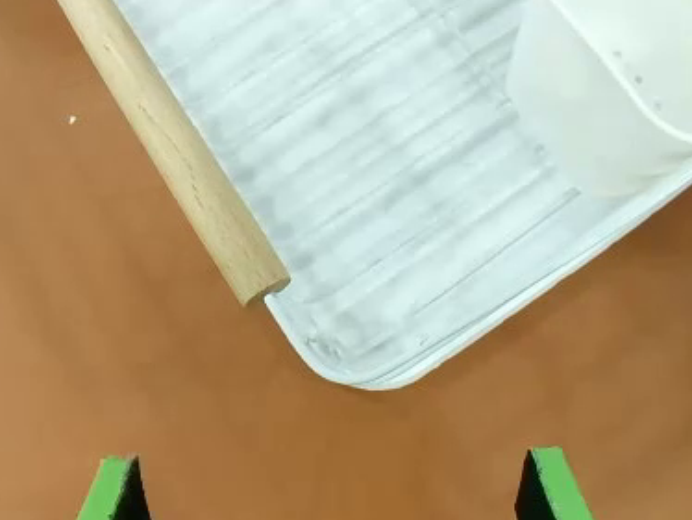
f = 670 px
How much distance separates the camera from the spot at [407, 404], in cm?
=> 28.7 cm.
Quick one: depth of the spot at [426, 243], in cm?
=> 29.3 cm.
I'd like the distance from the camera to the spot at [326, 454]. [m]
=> 0.287 m.
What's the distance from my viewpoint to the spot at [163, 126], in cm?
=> 16.8 cm.
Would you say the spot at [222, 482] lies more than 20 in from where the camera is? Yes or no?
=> No.
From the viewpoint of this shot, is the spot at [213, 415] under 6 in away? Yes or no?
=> No.
